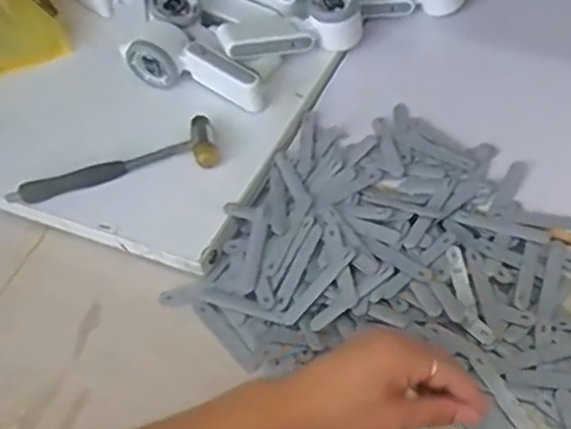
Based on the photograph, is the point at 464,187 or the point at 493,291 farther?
the point at 464,187

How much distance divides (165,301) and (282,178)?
0.174 meters

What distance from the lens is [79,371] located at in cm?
66.0

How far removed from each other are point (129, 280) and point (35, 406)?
0.476ft

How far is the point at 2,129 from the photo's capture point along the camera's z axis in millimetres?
916

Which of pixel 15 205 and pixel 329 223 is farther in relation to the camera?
pixel 15 205

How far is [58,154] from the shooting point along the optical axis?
965mm

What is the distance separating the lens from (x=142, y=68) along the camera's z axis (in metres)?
0.798

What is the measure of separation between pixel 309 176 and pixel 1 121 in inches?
16.62

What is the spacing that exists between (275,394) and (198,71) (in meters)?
0.460

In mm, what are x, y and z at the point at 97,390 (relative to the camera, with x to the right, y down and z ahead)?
(-175, 168, 648)

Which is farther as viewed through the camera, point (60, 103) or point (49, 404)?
point (60, 103)

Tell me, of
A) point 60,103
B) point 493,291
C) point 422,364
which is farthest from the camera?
point 60,103

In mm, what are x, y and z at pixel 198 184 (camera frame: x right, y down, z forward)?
(-86, -29, 716)

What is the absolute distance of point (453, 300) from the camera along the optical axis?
1.945ft

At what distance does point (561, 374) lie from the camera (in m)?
0.537

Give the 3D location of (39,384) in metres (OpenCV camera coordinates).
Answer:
(-0.229, 0.163, 0.658)

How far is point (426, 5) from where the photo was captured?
0.825 m

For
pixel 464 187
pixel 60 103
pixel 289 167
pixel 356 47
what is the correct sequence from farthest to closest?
pixel 60 103, pixel 356 47, pixel 289 167, pixel 464 187

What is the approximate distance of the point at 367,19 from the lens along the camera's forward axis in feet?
2.632

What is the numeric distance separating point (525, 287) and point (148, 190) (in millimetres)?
399

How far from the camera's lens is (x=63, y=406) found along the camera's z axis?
64.2cm

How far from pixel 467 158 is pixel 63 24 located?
520mm
